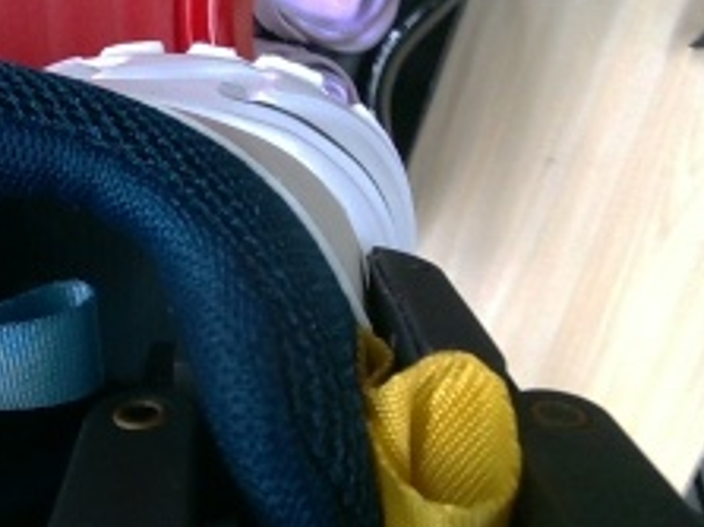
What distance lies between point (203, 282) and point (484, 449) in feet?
0.112

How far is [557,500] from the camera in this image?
6.5 centimetres

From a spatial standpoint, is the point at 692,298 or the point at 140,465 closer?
the point at 140,465

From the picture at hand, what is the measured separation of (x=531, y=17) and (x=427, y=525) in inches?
17.63

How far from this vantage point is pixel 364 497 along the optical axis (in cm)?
7.2

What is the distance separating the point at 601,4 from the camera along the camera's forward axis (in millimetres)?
454

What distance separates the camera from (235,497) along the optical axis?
0.237ft

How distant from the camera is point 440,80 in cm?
47.9

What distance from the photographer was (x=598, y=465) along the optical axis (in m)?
0.071

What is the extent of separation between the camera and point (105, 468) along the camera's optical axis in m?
0.063

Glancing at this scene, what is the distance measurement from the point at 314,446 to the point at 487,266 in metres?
0.429

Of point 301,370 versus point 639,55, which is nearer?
point 301,370

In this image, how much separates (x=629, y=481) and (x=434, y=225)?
0.428 metres

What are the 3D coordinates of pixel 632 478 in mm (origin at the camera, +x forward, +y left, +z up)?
(69, -26, -20)

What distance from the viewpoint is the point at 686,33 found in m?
0.447

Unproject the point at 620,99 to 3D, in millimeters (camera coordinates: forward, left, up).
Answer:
(459, -165, 103)

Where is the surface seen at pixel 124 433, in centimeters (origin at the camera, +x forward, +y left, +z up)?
(6.8, 2.4, -1.8)

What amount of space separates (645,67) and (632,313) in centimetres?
15.5

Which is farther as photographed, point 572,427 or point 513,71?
point 513,71

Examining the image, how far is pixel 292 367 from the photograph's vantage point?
0.073 m
